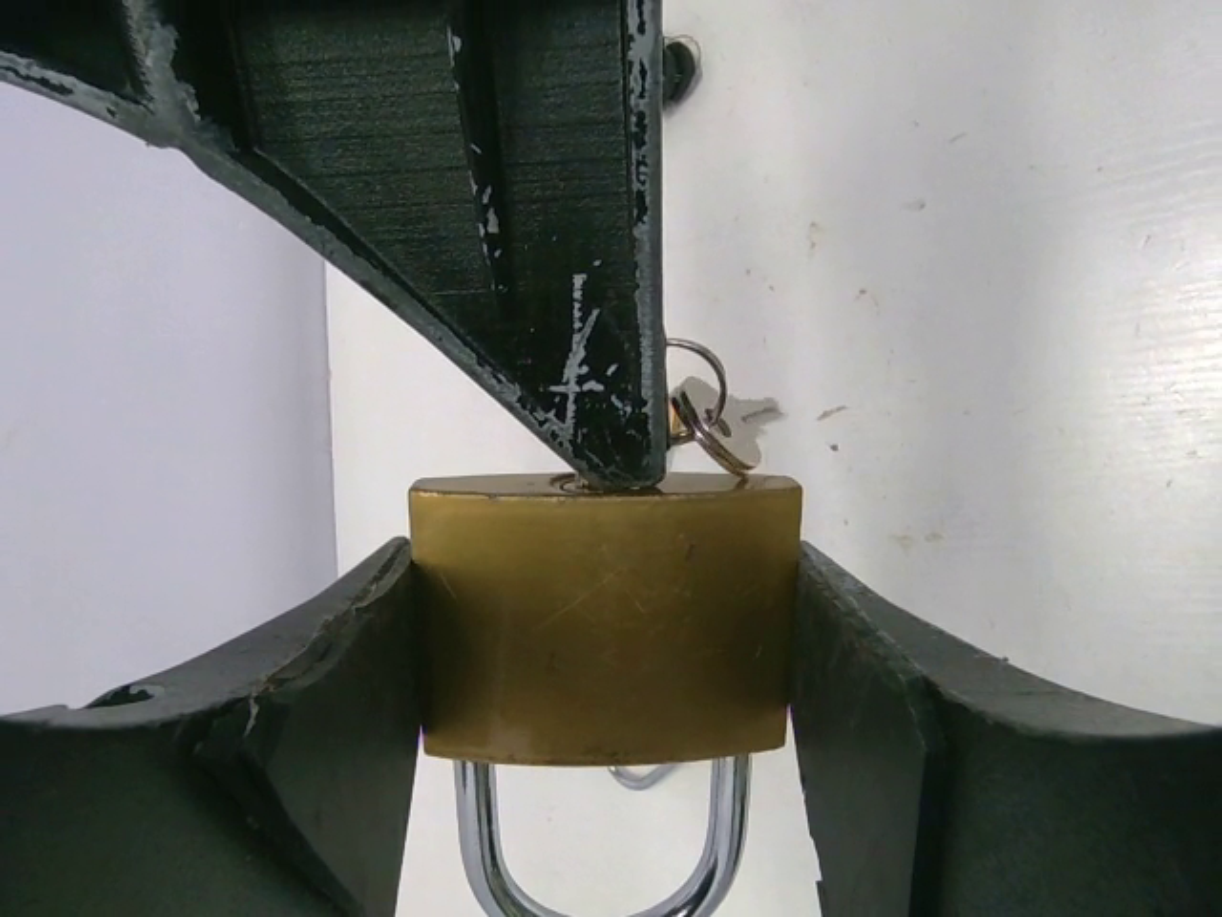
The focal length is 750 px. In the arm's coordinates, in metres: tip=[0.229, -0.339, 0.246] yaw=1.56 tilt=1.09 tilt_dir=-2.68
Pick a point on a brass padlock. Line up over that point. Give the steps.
Brass padlock: pixel (608, 629)
Where the gripper would land: (612, 556)
Error right in the image: about 0.017 m
Error up in the image: about -0.010 m
Image right, in the arm's axes = (cos(yaw), sin(yaw)) = (cos(1.56), sin(1.56)) = (0.011, 1.000)
Image up, in the arm's axes = (-sin(yaw), cos(yaw)) = (-1.000, 0.011)
Move = error right * image right + error up * image up = 0.017 * (0.011, 1.000) + (-0.010) * (-1.000, 0.011) = (0.010, 0.017) m
New position = tip + move = (0.229, -0.339) + (0.010, 0.017) = (0.239, -0.322) m
Length of the move = sqrt(0.010^2 + 0.017^2) = 0.01972 m
Lined up already (within 0.02 m)? 0.01972 < 0.02, so yes
